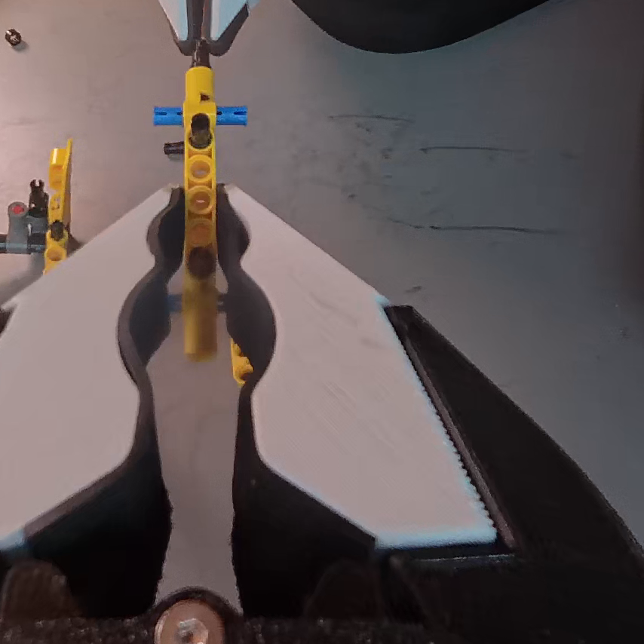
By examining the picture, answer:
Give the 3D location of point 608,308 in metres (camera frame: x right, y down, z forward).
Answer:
(0.089, -0.006, 0.218)

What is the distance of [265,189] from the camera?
0.784 ft

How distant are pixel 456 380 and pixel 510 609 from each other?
0.101 feet

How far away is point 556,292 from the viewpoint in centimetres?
22.0

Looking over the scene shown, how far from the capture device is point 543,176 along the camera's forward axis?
0.789ft

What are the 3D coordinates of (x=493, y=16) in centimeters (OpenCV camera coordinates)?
(7.2, -13.4, 26.9)

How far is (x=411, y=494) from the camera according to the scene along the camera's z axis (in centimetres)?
7.4

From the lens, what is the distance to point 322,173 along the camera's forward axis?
24.2 cm

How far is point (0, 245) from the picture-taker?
21.1cm

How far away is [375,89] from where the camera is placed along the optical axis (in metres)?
0.261

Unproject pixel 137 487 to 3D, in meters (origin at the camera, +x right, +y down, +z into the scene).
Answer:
(-0.022, 0.019, 0.070)

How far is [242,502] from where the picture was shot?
0.175m

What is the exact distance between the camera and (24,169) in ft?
0.802
